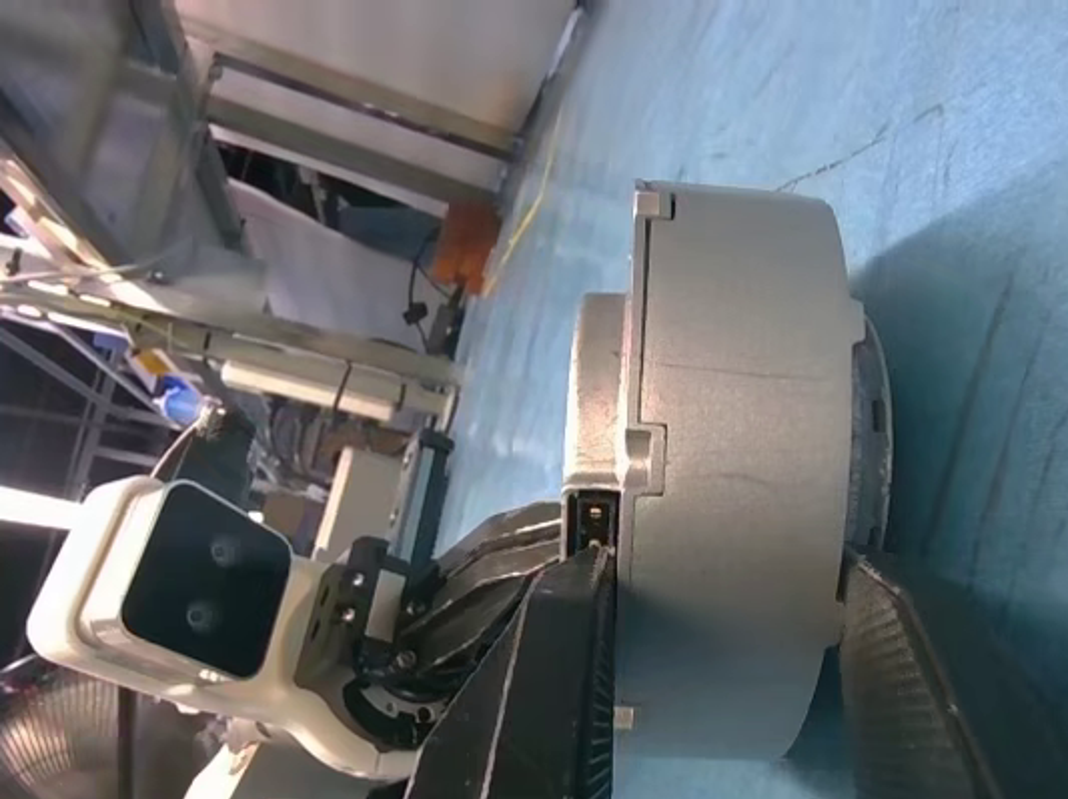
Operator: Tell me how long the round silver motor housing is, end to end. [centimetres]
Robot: about 7.7cm
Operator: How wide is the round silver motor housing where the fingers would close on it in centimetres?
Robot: about 4.2cm
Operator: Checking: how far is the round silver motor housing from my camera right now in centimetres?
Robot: about 9.3cm
